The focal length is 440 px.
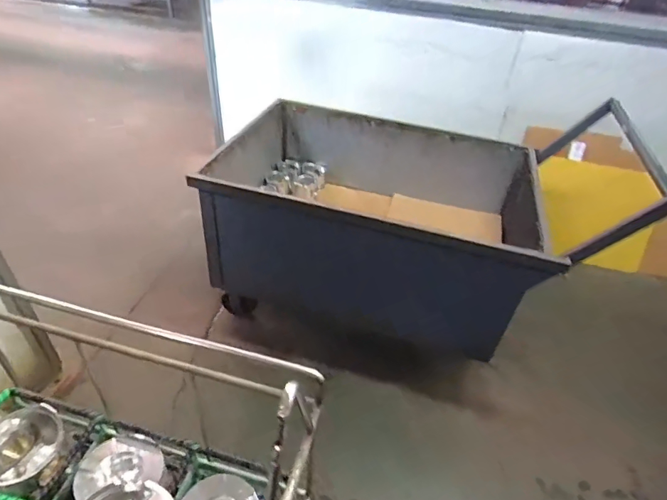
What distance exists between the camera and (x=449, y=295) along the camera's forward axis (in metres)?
1.554

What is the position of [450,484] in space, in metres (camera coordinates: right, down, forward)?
(0.359, 0.719, 1.335)

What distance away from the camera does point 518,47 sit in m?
1.855

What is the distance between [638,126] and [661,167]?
16.3cm

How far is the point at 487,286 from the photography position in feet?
4.710

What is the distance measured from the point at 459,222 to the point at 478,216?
8.0 centimetres

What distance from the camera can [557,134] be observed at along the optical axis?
1620mm

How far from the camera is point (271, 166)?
188.3 centimetres

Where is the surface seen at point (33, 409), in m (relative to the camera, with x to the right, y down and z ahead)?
(-0.439, 0.234, 0.638)

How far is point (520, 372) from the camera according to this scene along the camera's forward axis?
5.777 ft

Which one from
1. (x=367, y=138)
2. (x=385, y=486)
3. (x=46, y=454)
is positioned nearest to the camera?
(x=46, y=454)

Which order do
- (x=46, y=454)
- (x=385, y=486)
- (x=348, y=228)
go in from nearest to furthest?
1. (x=46, y=454)
2. (x=385, y=486)
3. (x=348, y=228)

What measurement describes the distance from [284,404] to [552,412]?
5.838ft

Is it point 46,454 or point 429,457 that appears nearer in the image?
point 46,454

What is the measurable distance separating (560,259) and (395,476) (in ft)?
2.669

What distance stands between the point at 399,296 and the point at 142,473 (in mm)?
1152

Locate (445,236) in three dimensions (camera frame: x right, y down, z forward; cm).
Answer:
(34.0, -4.2, 132.2)

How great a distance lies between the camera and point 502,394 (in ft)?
5.916

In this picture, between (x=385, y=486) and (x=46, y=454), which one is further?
(x=385, y=486)

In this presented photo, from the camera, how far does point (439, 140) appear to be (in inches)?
73.85

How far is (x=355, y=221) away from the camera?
1469 millimetres

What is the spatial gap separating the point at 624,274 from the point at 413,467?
163.5cm
